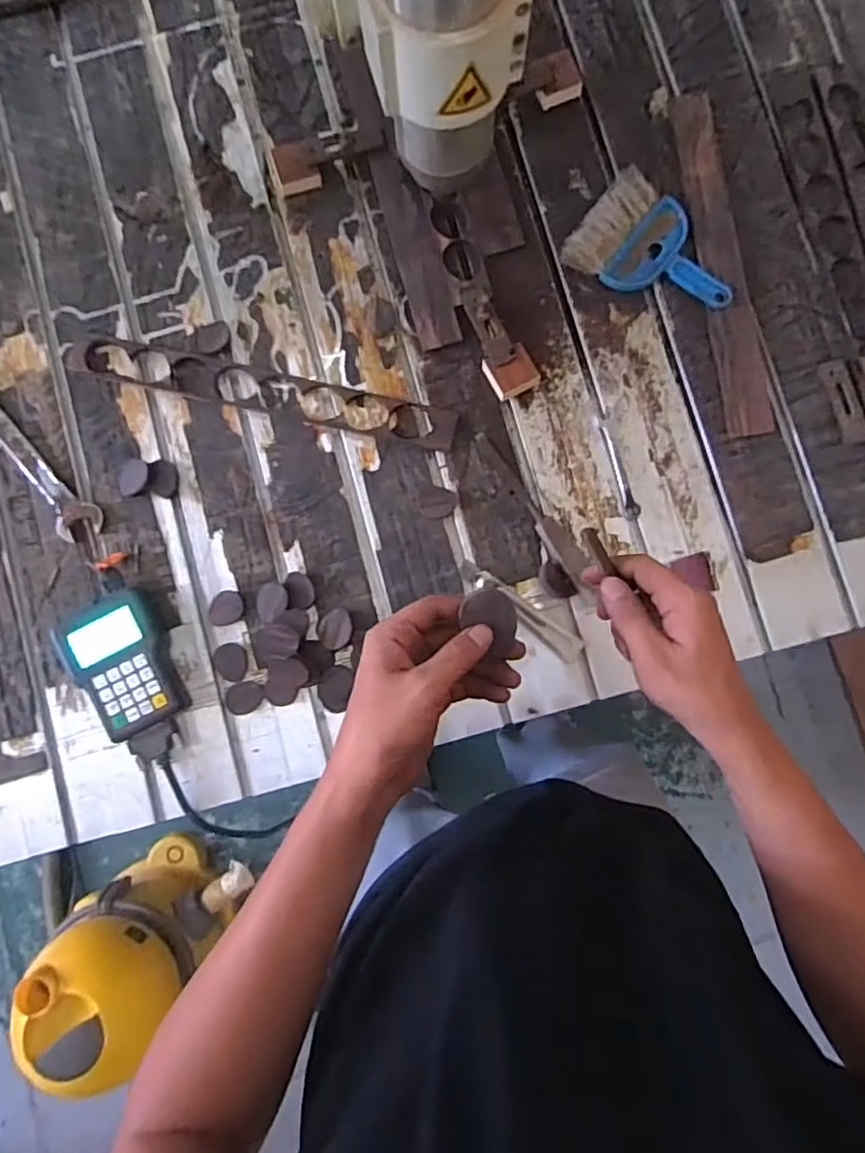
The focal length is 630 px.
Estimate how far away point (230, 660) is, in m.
0.70
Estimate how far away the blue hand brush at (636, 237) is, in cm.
72.7
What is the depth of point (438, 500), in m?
0.71
